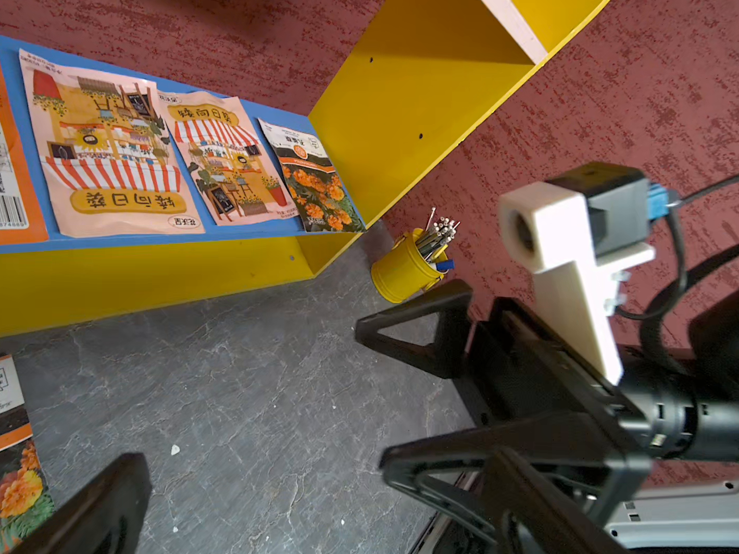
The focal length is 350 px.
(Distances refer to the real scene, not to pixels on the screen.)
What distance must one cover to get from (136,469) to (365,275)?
0.620 meters

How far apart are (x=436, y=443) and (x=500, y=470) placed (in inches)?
2.26

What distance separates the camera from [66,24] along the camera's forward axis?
0.374 meters

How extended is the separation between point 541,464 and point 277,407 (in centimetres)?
35.0

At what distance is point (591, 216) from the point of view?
0.507ft

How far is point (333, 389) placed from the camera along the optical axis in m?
0.509

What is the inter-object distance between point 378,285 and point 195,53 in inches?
19.30

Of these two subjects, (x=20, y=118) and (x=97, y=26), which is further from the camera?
(x=97, y=26)

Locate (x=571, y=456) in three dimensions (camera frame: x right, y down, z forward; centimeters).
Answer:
(7.0, 6.0, 14.0)

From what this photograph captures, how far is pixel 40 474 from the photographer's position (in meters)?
0.248

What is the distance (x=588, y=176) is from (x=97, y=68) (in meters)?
0.408

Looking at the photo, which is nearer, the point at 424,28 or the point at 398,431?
the point at 424,28

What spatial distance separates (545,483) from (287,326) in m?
0.447

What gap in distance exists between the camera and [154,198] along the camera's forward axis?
280 millimetres

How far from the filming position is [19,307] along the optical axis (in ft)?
0.919

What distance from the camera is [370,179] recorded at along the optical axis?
0.495m

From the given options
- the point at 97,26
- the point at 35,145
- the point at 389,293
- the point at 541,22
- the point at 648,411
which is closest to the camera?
the point at 648,411

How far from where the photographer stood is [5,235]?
0.619 feet

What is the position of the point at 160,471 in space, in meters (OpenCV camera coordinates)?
(-0.201, 0.175, 0.312)

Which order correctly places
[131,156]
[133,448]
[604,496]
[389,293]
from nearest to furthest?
1. [604,496]
2. [131,156]
3. [133,448]
4. [389,293]

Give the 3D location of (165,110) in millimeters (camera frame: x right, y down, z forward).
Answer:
(-219, -167, 341)

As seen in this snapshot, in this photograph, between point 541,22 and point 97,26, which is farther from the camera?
point 97,26

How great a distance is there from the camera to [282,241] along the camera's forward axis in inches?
22.22
